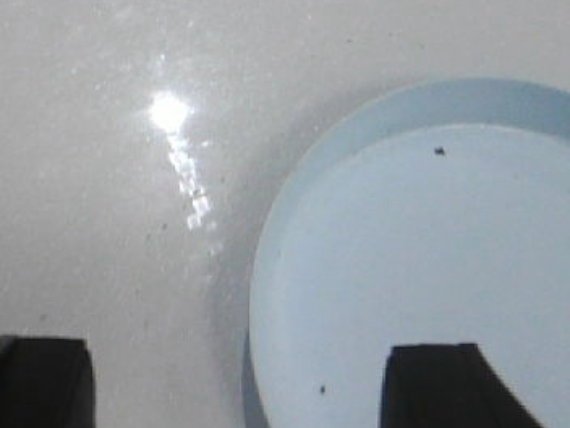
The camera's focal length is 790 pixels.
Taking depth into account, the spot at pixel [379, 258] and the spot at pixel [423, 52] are 9.4 centimeters apart.
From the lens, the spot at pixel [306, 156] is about 29.4 centimeters away.
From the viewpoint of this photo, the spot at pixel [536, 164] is 32.2 centimeters away.
